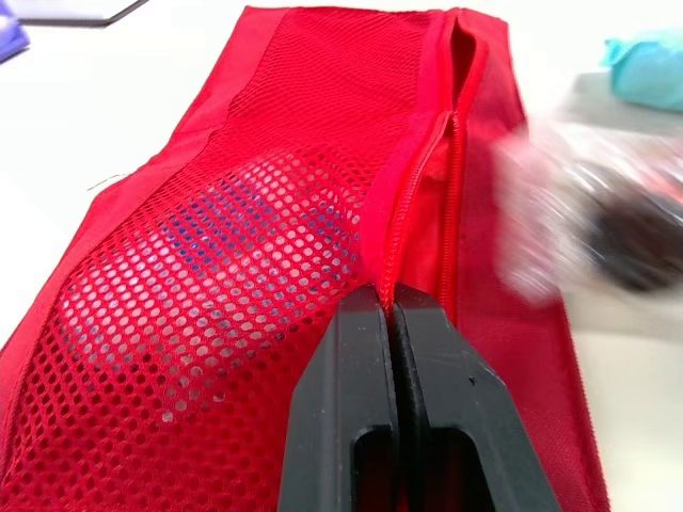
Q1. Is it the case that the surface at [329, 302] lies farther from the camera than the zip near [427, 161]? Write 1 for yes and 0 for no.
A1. 0

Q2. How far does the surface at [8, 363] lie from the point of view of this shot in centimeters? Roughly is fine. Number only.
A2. 12

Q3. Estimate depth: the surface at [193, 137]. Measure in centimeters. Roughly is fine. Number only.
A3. 20

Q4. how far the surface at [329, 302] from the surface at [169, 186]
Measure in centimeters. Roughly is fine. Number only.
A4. 9

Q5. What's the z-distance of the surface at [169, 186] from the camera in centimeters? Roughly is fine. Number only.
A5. 16

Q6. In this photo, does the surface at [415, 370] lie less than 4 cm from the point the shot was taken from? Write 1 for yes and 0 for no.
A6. 0

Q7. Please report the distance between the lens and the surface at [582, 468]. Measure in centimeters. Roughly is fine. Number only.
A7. 9

